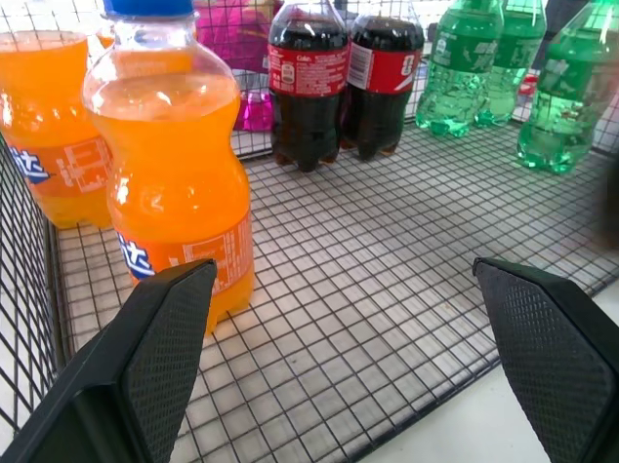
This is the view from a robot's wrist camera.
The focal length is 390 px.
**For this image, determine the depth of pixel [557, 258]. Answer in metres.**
0.266 m

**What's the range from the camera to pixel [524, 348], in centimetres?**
8.1 cm

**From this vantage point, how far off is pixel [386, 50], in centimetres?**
29.4 cm

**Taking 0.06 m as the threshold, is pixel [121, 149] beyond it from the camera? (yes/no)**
Yes

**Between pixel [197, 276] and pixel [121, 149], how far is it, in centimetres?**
7.8 cm

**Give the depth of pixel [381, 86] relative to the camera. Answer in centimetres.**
30.8 cm

